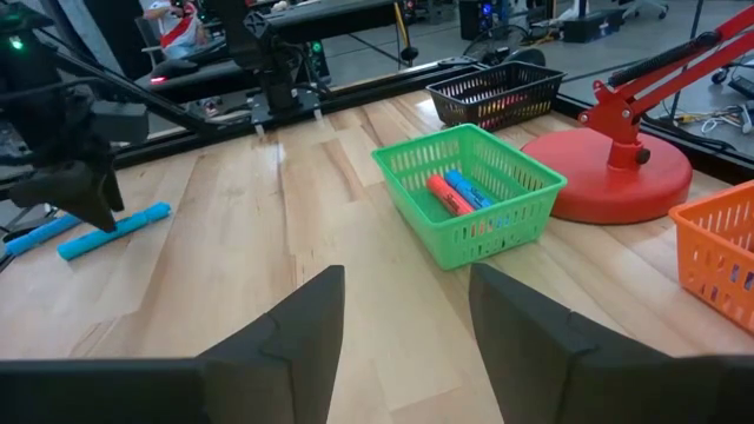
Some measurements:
> Would you say the red marker near 456,205 is left or right of the gripper?
right
> is it lined up with the blue marker near 456,181 within 5 centimetres or not
no
> How far to the left or right of where the gripper is pointing is the orange bin near 713,219?
right 20.9 centimetres
> How far does the hand need to go straight ahead to be even with the red marker near 456,205?
about 23.3 centimetres
